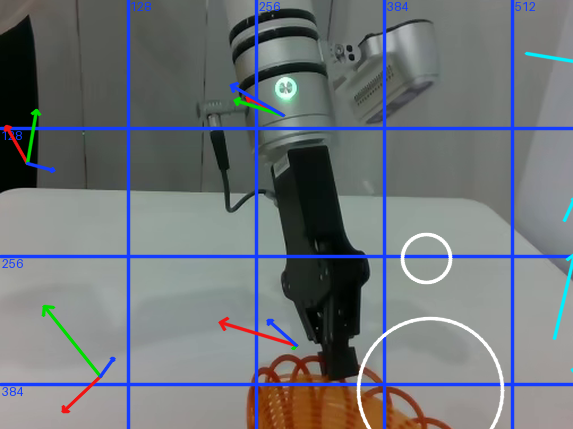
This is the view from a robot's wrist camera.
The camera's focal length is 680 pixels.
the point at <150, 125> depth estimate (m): 2.16
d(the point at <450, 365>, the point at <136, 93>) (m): 1.71
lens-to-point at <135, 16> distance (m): 2.02
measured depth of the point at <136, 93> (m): 2.11
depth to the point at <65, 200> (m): 0.78
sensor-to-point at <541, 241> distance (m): 0.87
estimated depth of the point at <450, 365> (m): 0.58
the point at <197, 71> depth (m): 2.13
